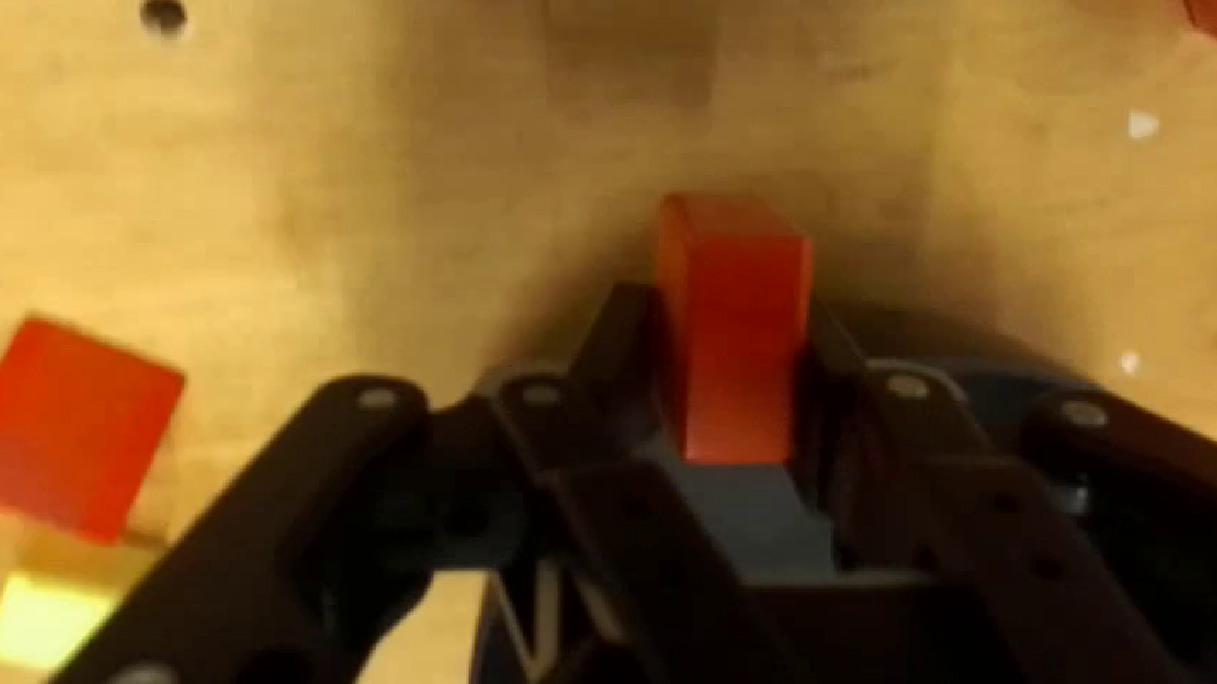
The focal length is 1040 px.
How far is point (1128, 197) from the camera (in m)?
0.258
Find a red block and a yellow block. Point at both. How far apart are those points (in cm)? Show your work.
Red block: pixel (61, 435), depth ≈ 23.4 cm
Yellow block: pixel (74, 577), depth ≈ 25.7 cm
Difference in the image plane ≈ 4.0 cm
Depth difference = 25.7 − 23.4 = 2.3 cm
Distance = √(difference in the image plane² + depth difference²) = √(4.0² + 2.3²) = 4.6 cm
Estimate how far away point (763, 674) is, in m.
0.074
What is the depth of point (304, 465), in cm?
11.1
